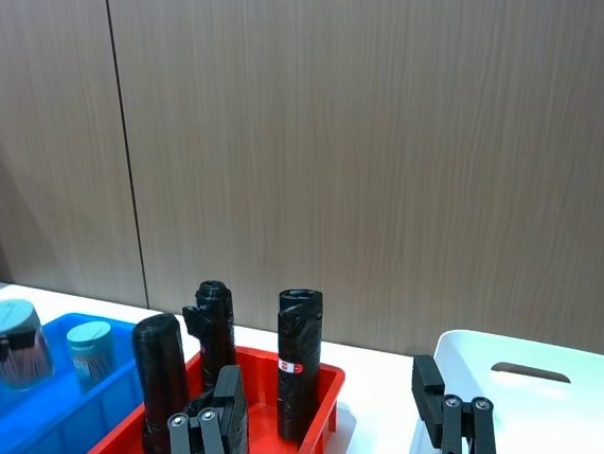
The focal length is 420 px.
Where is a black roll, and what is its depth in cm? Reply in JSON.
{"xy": [300, 315], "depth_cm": 41.5}
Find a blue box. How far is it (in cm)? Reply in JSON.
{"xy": [59, 428], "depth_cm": 38.2}
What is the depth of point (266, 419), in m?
0.483
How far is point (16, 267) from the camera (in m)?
0.818
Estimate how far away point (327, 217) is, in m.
0.592
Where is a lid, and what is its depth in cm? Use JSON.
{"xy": [83, 336], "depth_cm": 49.7}
